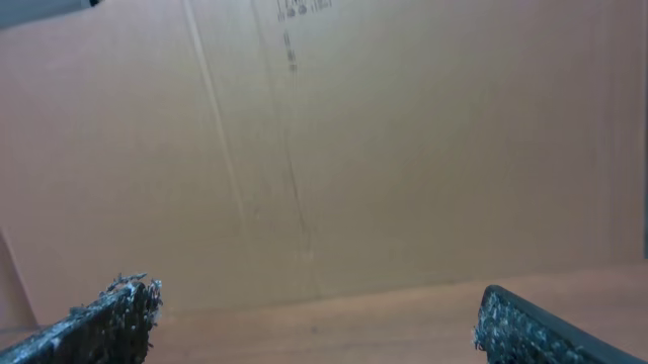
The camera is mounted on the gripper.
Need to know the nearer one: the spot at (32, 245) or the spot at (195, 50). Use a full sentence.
Of the spot at (32, 245) and the spot at (195, 50), the shallower in depth is the spot at (195, 50).
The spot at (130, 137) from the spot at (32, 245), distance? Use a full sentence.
The segment joining the spot at (130, 137) and the spot at (32, 245) has a length of 44.1 cm.
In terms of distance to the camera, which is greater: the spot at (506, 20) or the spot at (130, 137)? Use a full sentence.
Of the spot at (506, 20) and the spot at (130, 137), the one farther from the camera is the spot at (130, 137).
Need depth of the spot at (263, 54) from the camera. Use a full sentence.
The spot at (263, 54) lies at roughly 66.7 cm from the camera.
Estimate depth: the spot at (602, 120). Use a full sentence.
The distance from the camera to the spot at (602, 120) comes out to 60.3 cm.
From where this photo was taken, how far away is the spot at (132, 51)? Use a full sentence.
Looking through the camera, the spot at (132, 51) is about 70.6 cm away.
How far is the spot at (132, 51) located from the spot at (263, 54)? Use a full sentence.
The vector from the spot at (132, 51) to the spot at (263, 54) has a length of 29.7 cm.
